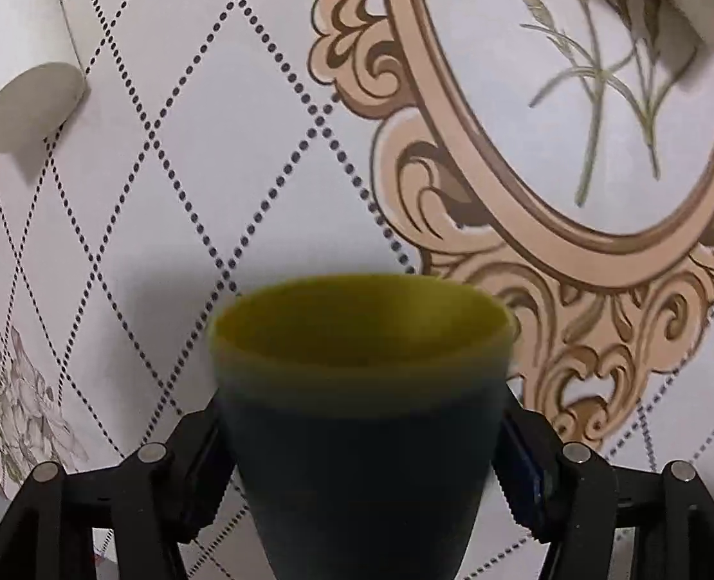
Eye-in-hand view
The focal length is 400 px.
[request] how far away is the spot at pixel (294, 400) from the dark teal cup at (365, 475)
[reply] about 2.1 centimeters
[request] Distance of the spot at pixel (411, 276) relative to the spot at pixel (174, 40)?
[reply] about 12.6 centimeters
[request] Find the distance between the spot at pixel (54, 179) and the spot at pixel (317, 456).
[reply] about 16.8 centimeters
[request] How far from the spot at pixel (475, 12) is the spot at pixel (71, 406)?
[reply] about 25.4 centimeters
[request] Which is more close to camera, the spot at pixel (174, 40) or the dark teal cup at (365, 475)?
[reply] the dark teal cup at (365, 475)
